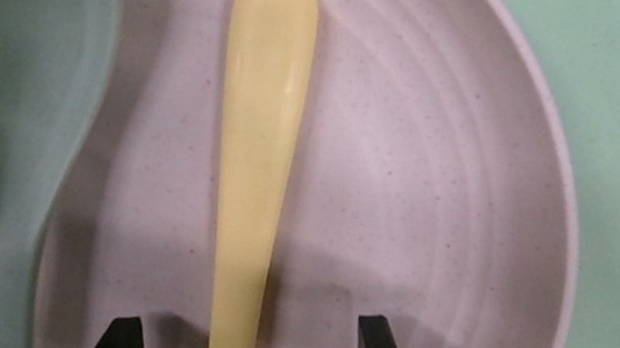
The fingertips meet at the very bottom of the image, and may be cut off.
- I need to line up with the spoon at 31,126. How far sideways?
1: left by 0.054 m
2: right by 0.054 m
- 1
